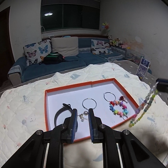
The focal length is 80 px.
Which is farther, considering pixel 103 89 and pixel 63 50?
pixel 63 50

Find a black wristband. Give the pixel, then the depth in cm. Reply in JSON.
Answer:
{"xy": [57, 114], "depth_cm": 21.3}

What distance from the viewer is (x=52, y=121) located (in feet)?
0.667

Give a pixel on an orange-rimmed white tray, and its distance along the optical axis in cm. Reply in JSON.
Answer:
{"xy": [100, 95], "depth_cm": 30.0}

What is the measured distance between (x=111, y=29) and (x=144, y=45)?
3.939ft

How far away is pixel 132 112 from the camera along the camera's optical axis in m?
0.237

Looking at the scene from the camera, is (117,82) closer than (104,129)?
No

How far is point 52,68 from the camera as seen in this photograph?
117.3 centimetres

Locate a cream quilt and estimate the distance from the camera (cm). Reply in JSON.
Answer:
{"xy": [18, 103], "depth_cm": 23.9}

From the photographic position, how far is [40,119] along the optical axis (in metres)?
0.204

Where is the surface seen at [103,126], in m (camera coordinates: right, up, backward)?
(0.021, -0.045, -0.075)

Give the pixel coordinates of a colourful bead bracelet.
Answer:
[118, 107]

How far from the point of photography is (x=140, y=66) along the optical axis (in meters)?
0.384

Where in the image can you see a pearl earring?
(86, 113)

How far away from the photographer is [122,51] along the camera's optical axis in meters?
1.773

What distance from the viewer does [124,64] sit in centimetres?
58.0

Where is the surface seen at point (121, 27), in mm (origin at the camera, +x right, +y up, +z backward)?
(1082, 1662, -1681)

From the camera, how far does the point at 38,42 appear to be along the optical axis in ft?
4.211

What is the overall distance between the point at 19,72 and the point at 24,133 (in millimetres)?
1135

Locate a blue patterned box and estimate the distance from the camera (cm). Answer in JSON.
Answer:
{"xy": [142, 69], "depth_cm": 37.7}

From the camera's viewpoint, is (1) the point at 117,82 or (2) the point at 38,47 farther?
(2) the point at 38,47

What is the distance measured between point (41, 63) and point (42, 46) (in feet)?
1.246

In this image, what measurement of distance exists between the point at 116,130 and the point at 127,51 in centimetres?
198.8
